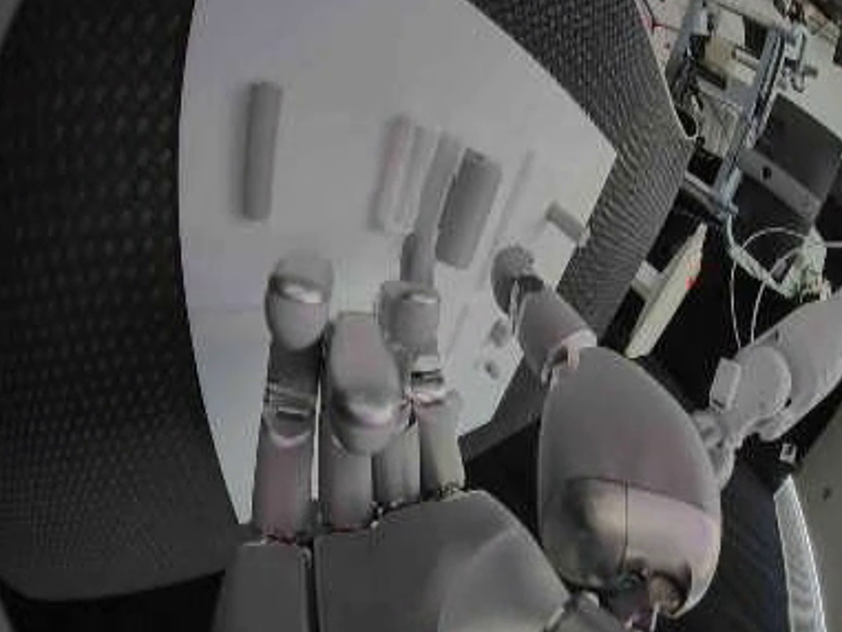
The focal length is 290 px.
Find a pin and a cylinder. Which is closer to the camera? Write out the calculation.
Pin: at (261, 151), depth ≈ 10.2 cm
Cylinder: at (471, 206), depth ≈ 17.8 cm
Comparison: 10.2 < 17.8
Closer: pin
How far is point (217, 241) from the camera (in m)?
0.118
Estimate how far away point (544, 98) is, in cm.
20.2
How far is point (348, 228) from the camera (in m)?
0.166
